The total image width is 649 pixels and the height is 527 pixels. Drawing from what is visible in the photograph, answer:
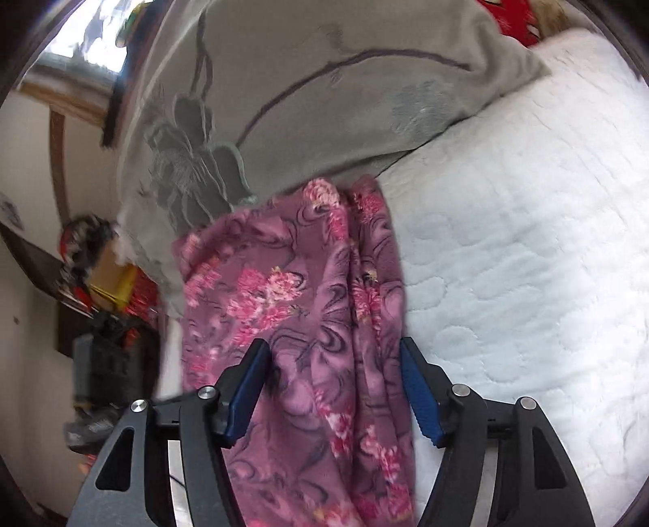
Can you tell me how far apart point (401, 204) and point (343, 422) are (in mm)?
122

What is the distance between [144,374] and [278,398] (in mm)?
736

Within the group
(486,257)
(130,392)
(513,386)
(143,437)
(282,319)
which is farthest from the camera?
(130,392)

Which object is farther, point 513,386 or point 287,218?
point 287,218

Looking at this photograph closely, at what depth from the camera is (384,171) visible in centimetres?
16.5

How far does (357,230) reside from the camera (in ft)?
0.453

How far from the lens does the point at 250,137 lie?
16.1 cm

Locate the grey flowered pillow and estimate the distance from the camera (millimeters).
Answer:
(308, 93), 130 millimeters

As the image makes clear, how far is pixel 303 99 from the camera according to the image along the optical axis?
133 mm

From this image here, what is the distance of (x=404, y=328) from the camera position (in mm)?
113

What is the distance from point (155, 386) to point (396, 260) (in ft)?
2.638

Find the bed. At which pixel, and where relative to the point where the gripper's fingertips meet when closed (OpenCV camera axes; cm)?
(527,251), offset (8.3, -4.6, -4.9)

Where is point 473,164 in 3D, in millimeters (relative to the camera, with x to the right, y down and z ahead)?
(82, -62, 112)

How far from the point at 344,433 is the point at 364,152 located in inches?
6.40

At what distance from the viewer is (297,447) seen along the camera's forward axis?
0.289 feet

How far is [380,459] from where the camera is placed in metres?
0.079

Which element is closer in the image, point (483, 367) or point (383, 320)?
point (483, 367)

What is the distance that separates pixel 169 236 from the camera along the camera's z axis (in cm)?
27.2

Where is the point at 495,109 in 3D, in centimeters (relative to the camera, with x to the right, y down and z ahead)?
(10.9, -10.8, 10.8)
